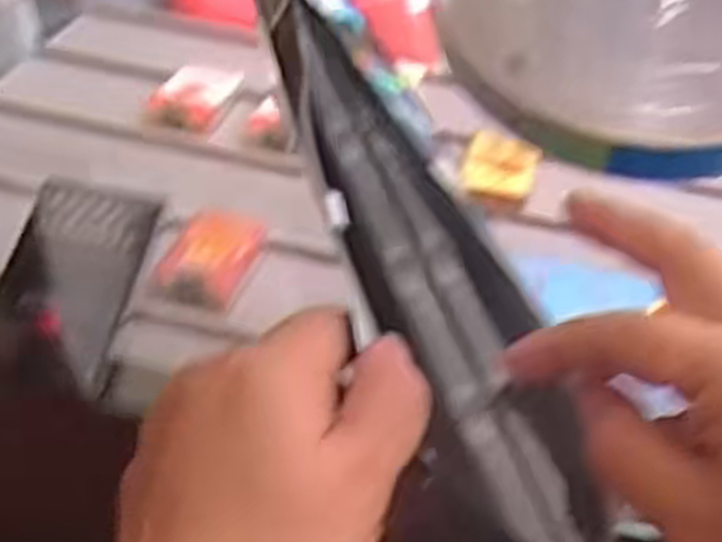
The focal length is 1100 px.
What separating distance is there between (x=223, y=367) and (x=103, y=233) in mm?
199

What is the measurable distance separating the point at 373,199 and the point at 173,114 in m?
0.564

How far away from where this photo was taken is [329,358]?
31.3cm

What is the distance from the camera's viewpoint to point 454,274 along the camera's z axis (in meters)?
0.361

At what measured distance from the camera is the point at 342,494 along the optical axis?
283 mm

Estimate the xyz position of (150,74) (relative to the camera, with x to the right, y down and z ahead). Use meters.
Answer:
(-0.193, -0.180, 1.031)

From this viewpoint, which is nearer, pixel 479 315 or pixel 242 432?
pixel 242 432

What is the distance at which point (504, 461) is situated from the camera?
0.326 meters

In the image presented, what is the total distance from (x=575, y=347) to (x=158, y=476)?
117 mm

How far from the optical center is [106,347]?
0.463m

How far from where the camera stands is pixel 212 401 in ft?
0.953

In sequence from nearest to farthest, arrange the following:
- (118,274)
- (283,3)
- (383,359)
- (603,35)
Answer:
(383,359)
(283,3)
(118,274)
(603,35)

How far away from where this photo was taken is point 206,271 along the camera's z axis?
71.8 cm

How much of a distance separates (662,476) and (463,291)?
10.2cm

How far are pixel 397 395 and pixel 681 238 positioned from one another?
0.094 metres

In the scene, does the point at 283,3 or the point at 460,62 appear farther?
the point at 460,62

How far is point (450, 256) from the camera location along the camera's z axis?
1.197ft

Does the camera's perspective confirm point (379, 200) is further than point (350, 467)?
Yes

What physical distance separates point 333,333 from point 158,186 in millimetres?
521

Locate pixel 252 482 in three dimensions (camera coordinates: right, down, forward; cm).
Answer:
(-2.7, 5.3, 27.9)

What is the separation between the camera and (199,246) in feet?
2.435

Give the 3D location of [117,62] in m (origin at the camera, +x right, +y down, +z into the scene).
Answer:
(-0.223, -0.191, 1.033)

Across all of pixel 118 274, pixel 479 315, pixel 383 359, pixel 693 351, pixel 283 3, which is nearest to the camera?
pixel 693 351
